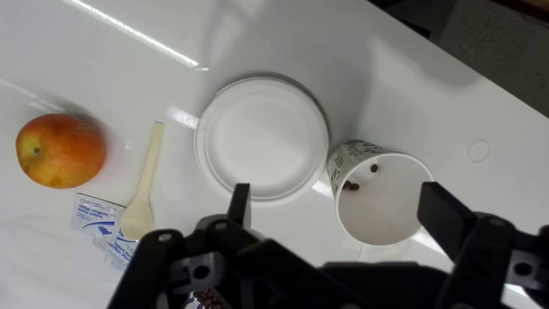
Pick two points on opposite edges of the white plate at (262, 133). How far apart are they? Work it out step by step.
Real size ≈ 14.7 cm
Opposite edges: (200, 121), (325, 158)
Size in the image = √((325 − 200)² + (158 − 121)²) = 130 px
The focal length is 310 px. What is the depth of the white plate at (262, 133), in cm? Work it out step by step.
Depth = focal length × real size / size in the image = 310 × 14.7 / 130 = 35.1 cm
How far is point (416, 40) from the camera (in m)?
0.340
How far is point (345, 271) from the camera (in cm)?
9.4
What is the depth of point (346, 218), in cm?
31.4
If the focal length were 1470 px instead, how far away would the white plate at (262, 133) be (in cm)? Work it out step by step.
Depth = focal length × real size / size in the image = 1470 × 14.7 / 130 = 166.2 cm
